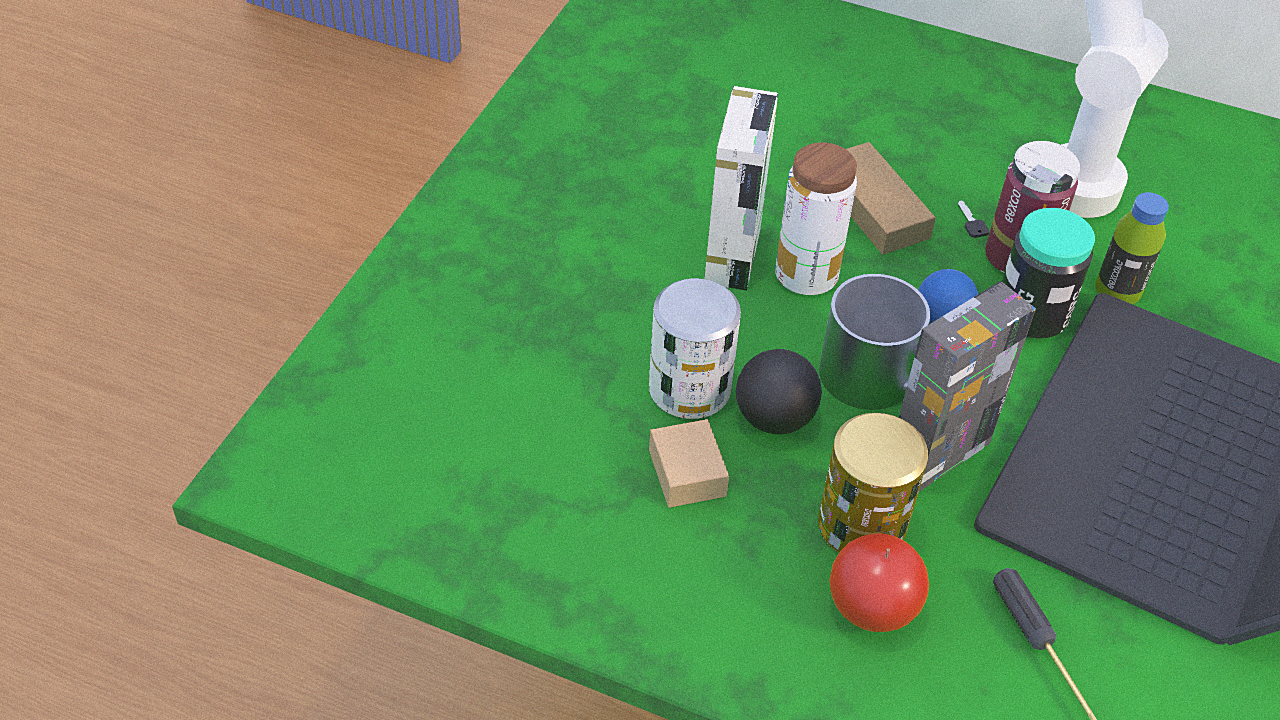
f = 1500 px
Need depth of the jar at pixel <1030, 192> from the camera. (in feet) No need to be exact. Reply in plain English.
By my estimate, the jar at pixel <1030, 192> is 5 feet from the camera.
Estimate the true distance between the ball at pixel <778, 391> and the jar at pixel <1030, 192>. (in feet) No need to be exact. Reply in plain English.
The distance of the ball at pixel <778, 391> from the jar at pixel <1030, 192> is about 1 foot.
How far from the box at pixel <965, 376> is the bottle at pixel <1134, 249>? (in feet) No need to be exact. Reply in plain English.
As the crow flies, the bottle at pixel <1134, 249> to the box at pixel <965, 376> is 1 foot.
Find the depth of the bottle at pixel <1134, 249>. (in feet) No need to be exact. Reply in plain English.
The camera is separated from the bottle at pixel <1134, 249> by 5 feet.
